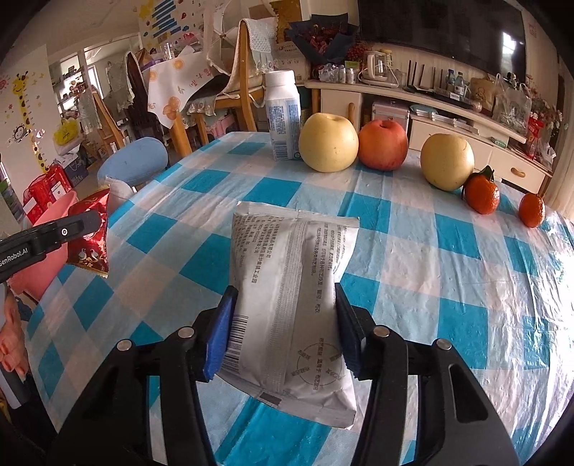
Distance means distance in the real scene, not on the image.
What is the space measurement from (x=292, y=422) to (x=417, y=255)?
169 millimetres

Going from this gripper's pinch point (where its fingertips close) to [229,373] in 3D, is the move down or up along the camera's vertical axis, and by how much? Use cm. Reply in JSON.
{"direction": "down", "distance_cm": 3.0}

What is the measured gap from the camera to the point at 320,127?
0.24 meters

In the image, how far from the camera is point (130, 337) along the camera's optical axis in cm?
13.7

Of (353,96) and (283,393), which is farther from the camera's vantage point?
(353,96)

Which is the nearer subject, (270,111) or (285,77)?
(285,77)

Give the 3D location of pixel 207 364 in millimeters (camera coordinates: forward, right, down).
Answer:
(63, -26, 45)

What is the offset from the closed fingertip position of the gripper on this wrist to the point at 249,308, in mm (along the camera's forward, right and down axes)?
(-29, -17, -1)

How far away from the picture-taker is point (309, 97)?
1199 millimetres

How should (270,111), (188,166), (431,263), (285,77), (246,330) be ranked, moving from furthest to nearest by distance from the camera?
(188,166) > (270,111) > (285,77) > (431,263) > (246,330)

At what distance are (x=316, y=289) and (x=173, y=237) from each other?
182 mm

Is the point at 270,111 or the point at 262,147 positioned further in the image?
the point at 262,147

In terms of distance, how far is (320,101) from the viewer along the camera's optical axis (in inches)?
44.79

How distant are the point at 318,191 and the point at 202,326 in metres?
0.21

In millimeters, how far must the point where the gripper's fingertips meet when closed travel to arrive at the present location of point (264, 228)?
42

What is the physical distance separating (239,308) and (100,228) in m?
0.14

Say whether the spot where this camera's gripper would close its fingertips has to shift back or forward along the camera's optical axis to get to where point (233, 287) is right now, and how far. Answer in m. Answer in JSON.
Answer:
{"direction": "back", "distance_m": 0.022}

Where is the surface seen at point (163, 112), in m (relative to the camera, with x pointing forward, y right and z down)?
(1.016, -0.715, -0.722)

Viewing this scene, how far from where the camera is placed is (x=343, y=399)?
0.249ft

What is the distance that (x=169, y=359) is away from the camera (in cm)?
5.6

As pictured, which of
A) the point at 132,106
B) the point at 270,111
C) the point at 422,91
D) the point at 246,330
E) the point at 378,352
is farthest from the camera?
the point at 132,106

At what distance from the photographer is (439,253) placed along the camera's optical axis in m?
0.17

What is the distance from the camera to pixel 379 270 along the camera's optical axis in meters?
0.17

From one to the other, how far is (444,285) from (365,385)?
0.11 meters

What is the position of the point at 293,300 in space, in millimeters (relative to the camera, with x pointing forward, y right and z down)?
(102, 5, 32)

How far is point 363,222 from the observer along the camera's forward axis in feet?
0.69

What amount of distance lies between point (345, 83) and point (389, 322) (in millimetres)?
1275
